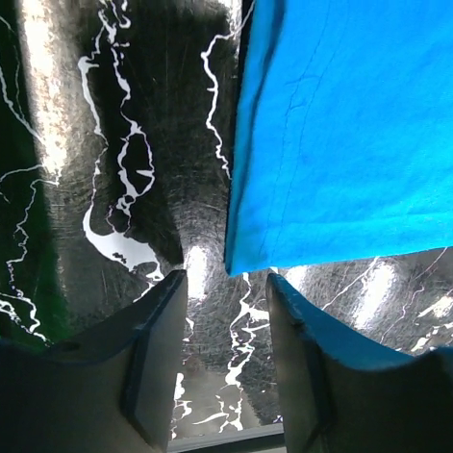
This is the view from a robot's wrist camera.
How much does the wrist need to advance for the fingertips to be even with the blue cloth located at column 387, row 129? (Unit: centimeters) Close to 3.2 cm.
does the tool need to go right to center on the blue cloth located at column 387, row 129 yes
